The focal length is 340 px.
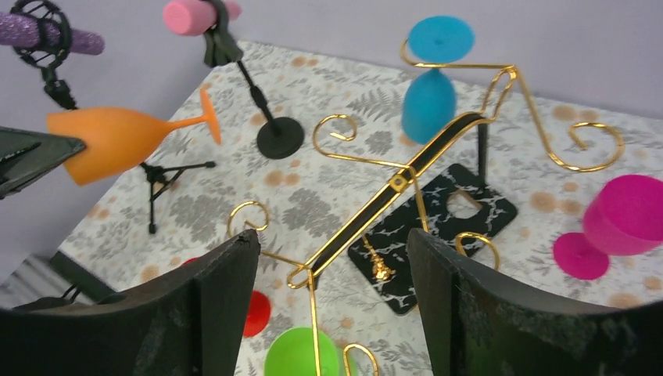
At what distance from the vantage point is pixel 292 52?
2.962 feet

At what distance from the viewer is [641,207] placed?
0.39 metres

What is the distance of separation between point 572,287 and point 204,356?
564 mm

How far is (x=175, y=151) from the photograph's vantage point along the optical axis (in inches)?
31.73

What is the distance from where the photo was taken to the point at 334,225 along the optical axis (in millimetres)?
620

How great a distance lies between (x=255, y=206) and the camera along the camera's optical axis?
67.9cm

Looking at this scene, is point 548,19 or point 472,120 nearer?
point 472,120

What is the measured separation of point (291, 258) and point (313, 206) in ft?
0.35

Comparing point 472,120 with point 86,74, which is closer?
point 472,120

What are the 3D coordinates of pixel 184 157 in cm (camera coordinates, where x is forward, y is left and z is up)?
(78.9, 35.1, 8.0)

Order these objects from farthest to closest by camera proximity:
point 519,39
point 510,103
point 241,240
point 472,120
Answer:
point 510,103, point 519,39, point 472,120, point 241,240

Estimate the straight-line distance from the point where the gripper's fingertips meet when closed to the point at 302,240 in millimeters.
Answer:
479

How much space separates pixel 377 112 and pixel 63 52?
54.9 cm

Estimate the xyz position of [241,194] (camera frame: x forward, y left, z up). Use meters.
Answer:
(0.700, 0.194, -0.006)

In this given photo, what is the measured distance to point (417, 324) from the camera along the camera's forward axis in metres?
0.51

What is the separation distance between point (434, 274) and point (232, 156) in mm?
709

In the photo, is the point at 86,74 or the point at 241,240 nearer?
the point at 241,240

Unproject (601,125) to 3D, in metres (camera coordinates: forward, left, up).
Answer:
(0.584, -0.466, 0.115)

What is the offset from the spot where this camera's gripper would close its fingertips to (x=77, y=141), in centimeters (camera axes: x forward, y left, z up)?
(19.7, 26.6, 7.1)

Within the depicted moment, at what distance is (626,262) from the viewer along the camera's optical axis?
19.36 inches

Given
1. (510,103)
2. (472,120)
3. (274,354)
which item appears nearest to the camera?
(472,120)

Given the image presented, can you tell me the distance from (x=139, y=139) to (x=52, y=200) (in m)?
0.54

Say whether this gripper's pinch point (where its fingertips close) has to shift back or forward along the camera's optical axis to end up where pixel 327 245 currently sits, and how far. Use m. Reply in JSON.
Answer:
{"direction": "forward", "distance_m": 0.207}

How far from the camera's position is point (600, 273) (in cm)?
48.9

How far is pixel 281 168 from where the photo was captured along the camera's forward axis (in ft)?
2.34

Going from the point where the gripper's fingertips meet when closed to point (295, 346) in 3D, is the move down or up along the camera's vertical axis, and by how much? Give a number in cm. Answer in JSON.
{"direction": "down", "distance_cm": 16.0}

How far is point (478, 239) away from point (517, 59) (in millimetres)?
357
